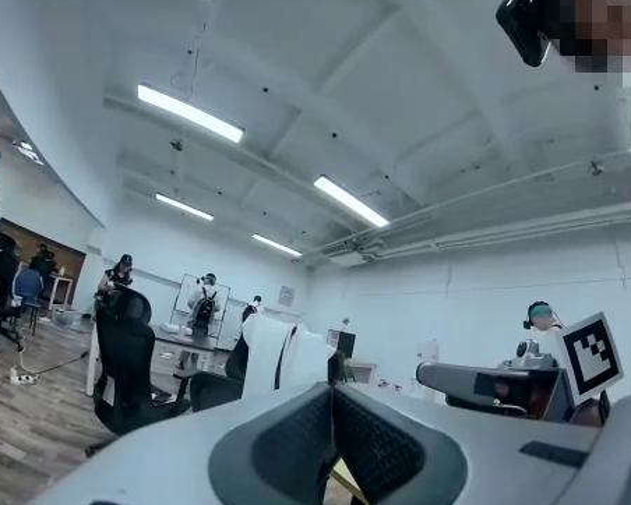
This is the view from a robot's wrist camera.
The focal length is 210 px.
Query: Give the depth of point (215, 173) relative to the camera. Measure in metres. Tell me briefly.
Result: About 3.98m.
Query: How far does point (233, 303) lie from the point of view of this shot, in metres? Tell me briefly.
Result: I'd estimate 5.24m.
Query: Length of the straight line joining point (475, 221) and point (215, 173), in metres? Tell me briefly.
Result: approx 4.78m
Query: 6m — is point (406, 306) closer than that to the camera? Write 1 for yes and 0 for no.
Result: 1
